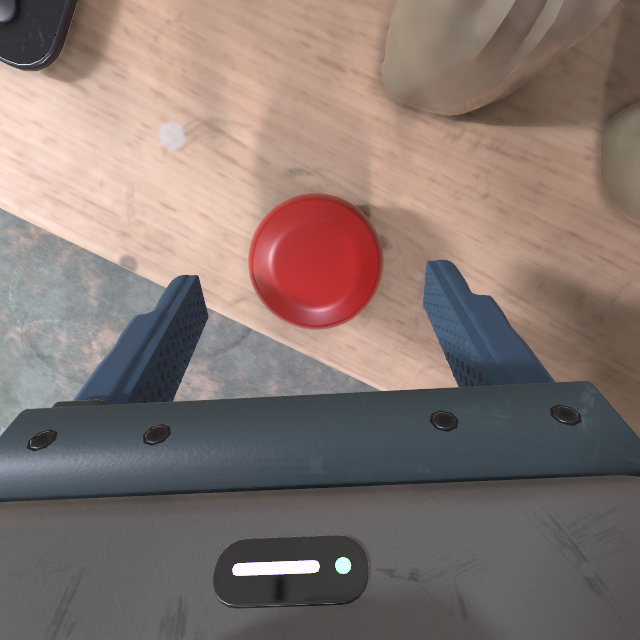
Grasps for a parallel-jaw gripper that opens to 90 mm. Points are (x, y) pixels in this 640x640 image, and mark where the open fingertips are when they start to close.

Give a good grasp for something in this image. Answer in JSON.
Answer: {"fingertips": [[237, 234], [395, 286]]}

